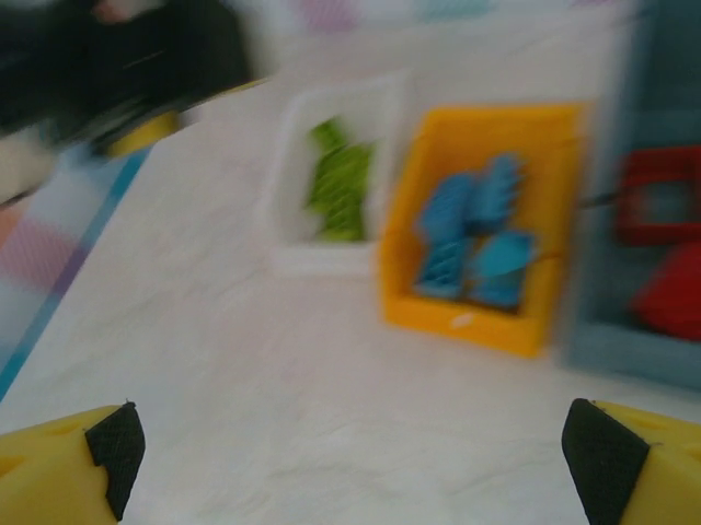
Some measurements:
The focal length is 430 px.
**What offset, measured in the gripper's frame, separates the fingertips from the orange bin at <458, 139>? Answer in a sentence.**
The hand-frame displacement from the fingertips to the orange bin is 3.7 inches right, 0.2 inches up and 12.3 inches forward.

**Estimate the distance from the camera to the red lego at <665, 164>. Answer in a sentence.**
The red lego at <665, 164> has a depth from the camera of 12.6 inches.

**distance from camera to the blue lego at <441, 278>? Answer in a sentence.**
From the viewpoint of this photo, the blue lego at <441, 278> is 13.1 inches away.

**In which direction and by how much should the end effector translate sideways to align with the red lego at <665, 164>? Answer in a sentence.**
The TCP must translate sideways to align with the red lego at <665, 164>, by 9.4 inches right.

**What's the sideways correction so the jaws line up with the blue lego at <441, 278>? Answer in a sentence.**
The side offset from the fingertips to the blue lego at <441, 278> works out to 2.8 inches right.

